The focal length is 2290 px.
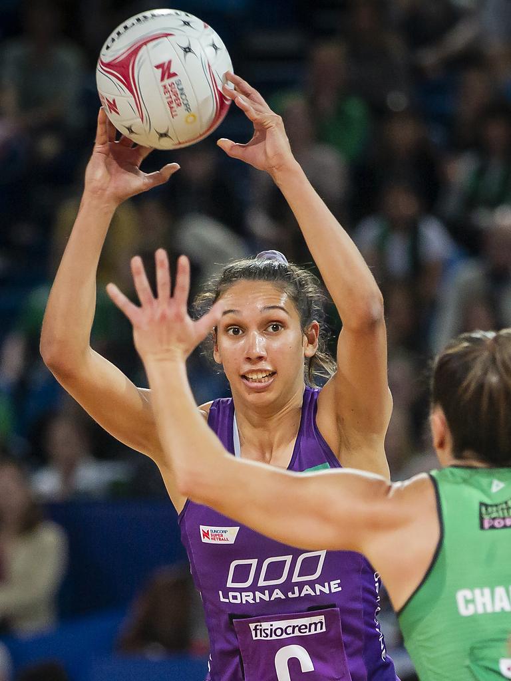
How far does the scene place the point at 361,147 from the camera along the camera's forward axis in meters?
17.3

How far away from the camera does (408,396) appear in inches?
532

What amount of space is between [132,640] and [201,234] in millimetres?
4692

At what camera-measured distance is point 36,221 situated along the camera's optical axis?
18.3 m

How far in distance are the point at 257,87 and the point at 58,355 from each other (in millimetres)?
14408

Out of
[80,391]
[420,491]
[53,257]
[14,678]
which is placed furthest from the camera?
[53,257]

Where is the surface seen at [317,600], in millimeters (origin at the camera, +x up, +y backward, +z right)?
(-696, -6113, 166)

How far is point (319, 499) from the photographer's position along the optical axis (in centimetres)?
468

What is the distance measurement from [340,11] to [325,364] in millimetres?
14983

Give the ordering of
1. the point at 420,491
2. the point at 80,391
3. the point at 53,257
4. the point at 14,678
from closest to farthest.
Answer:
the point at 420,491 < the point at 80,391 < the point at 14,678 < the point at 53,257

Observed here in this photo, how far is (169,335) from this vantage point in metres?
4.82

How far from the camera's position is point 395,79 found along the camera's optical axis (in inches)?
709

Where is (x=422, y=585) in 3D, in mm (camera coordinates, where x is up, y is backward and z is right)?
(-483, -4508, 329)

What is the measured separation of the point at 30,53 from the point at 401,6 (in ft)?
10.5

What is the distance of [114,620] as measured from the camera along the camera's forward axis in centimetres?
1226

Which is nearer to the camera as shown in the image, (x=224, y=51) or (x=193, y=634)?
(x=224, y=51)

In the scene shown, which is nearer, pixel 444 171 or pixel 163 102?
pixel 163 102

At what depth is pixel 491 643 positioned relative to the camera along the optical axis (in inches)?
175

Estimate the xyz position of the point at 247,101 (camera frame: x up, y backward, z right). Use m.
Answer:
(0.68, -6.46, -0.02)

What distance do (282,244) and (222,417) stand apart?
26.5ft

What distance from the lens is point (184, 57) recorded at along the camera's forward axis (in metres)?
6.78

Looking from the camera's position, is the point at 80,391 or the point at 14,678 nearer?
the point at 80,391

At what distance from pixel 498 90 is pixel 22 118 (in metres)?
3.80
